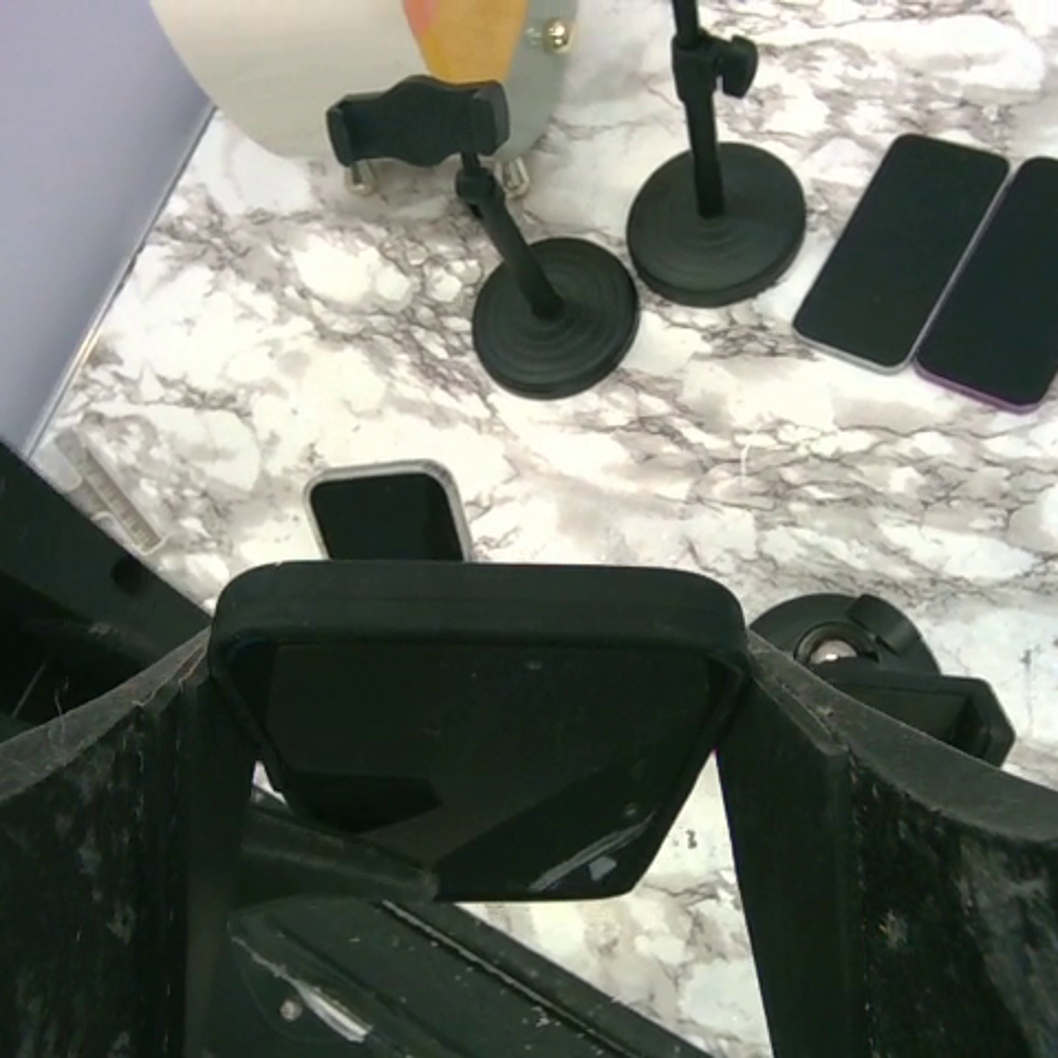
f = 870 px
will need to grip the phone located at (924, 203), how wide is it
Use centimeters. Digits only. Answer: 6.7
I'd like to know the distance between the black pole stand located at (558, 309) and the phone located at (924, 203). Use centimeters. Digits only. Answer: 22.5
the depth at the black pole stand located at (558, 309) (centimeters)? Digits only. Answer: 55.2
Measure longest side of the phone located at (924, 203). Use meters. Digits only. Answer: 0.145
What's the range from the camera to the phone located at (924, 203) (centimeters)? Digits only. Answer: 50.4
